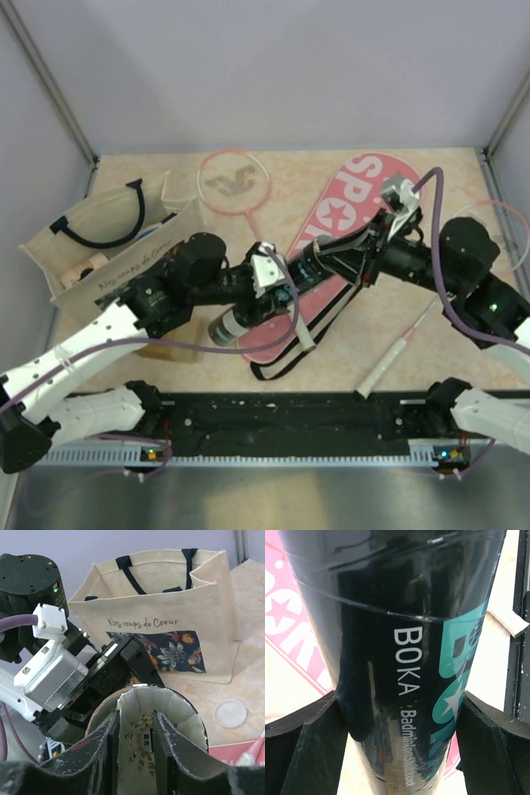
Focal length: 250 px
Laterally, the white feather shuttlecock at pixel (188, 725) lies away from the gripper tips by 3.0 centimetres right.
The z-distance from the camera to the white feather shuttlecock at pixel (188, 725) is 14.7 centimetres.
